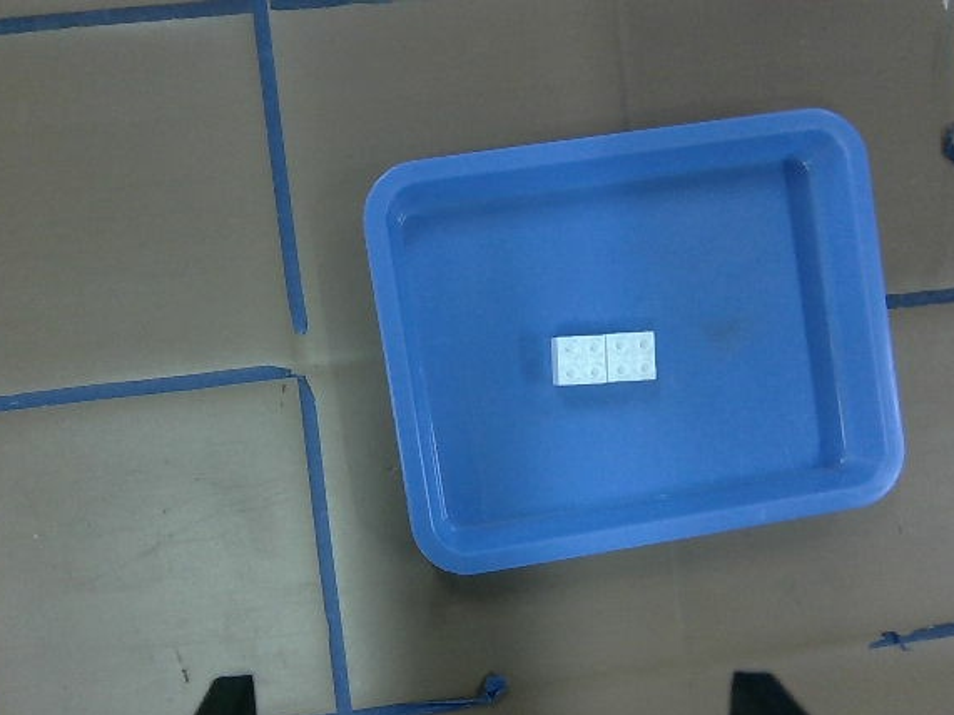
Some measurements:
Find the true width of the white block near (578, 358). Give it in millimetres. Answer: 36 millimetres
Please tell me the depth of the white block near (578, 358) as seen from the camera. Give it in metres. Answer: 0.510 metres
